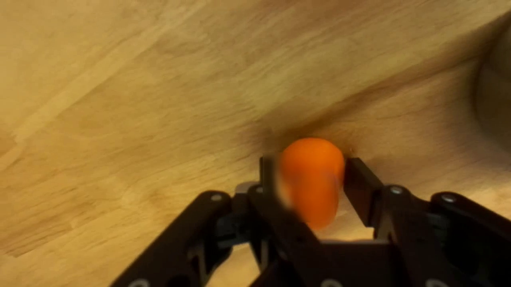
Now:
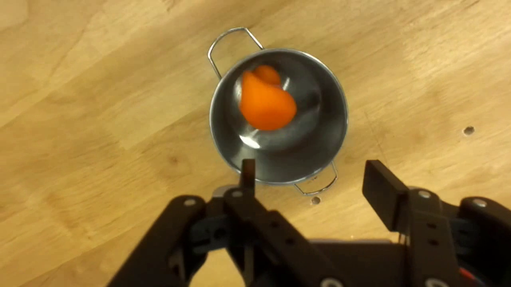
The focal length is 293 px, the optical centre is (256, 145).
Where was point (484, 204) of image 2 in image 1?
on the gripper
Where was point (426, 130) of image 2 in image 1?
out of view
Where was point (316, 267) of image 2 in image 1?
on the gripper
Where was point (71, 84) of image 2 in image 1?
[197, 19]
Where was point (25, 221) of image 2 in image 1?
[119, 222]
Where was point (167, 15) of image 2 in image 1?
out of view
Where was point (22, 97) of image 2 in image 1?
[117, 45]
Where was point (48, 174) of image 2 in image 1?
[151, 164]
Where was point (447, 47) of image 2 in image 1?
out of view
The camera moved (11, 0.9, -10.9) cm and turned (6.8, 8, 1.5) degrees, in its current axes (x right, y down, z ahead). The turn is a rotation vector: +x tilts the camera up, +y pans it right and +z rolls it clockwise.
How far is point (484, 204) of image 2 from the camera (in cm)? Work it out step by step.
In image 1: it moves with the camera, so can't triangulate
Estimated depth ≈ 11.3 cm
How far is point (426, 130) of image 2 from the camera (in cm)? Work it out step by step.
In image 1: out of view, so can't triangulate
Estimated depth ≈ 27.6 cm
